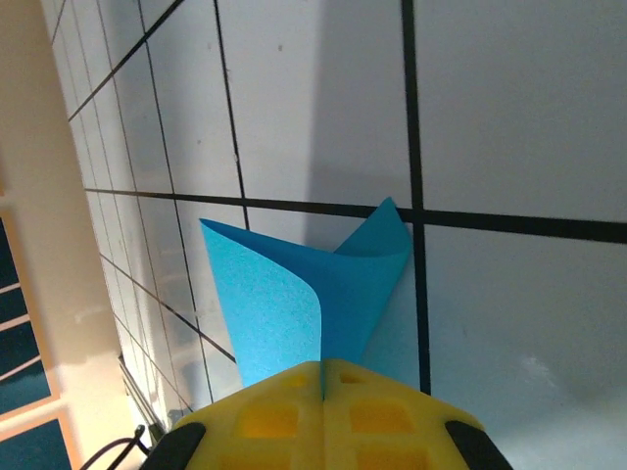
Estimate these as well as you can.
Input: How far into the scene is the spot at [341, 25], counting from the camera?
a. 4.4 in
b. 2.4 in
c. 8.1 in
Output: a
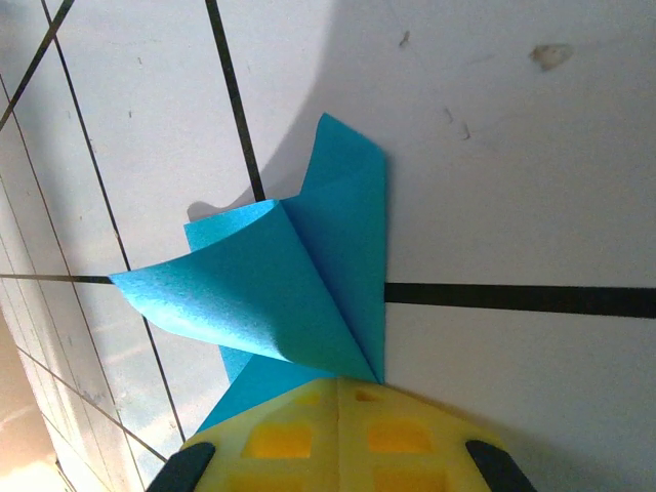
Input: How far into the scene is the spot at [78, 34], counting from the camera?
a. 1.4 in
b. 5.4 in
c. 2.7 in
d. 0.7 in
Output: b
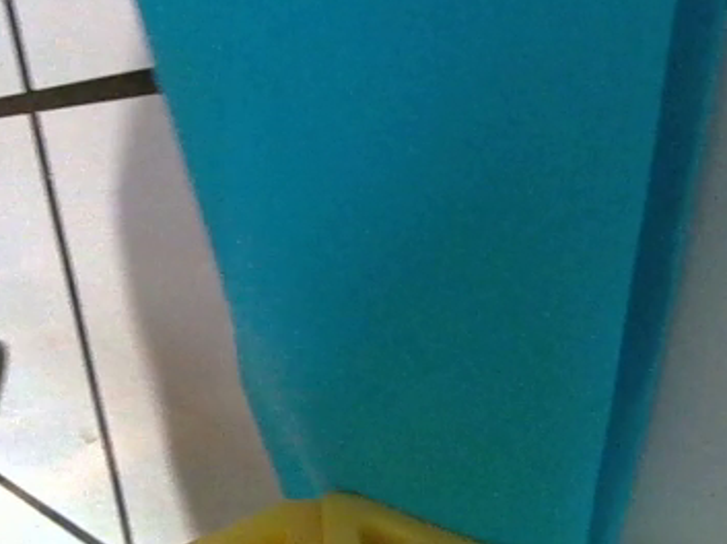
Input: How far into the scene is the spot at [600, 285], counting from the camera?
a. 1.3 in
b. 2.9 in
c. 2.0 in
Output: b
